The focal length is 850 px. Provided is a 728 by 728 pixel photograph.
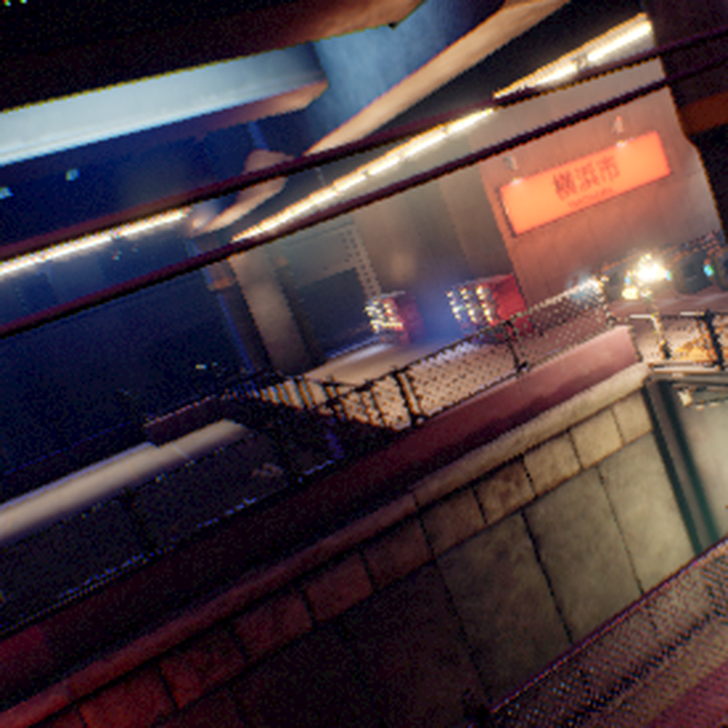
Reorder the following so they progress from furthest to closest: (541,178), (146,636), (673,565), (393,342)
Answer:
1. (393,342)
2. (541,178)
3. (673,565)
4. (146,636)

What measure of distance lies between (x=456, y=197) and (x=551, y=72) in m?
14.8

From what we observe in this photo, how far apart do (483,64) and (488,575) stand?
9669mm

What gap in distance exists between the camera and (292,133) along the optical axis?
62.6 feet

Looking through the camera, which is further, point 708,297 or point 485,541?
point 708,297

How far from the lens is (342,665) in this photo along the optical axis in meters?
16.0

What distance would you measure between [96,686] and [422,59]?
10.8 meters

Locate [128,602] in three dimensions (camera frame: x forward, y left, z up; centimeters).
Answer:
(1500, 354, -375)

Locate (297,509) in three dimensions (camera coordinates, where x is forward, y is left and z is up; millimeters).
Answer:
(15811, 997, -2523)

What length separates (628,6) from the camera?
33.0ft

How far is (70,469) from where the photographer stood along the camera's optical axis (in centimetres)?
3579

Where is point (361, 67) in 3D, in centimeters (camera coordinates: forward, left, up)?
(1453, -4, 511)

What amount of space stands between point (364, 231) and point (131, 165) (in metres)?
12.4

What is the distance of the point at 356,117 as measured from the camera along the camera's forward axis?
15.6 metres

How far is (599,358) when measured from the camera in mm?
17774

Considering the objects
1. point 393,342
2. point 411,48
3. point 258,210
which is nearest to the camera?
point 411,48

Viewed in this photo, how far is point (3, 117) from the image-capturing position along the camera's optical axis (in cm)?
1456

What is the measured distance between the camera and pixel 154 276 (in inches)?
107

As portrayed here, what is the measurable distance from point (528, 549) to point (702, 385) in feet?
16.1

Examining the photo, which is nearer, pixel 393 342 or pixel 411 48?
pixel 411 48

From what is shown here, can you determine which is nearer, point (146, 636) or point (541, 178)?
point (146, 636)

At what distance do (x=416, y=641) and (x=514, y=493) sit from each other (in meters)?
3.30

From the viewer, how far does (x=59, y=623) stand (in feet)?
48.3
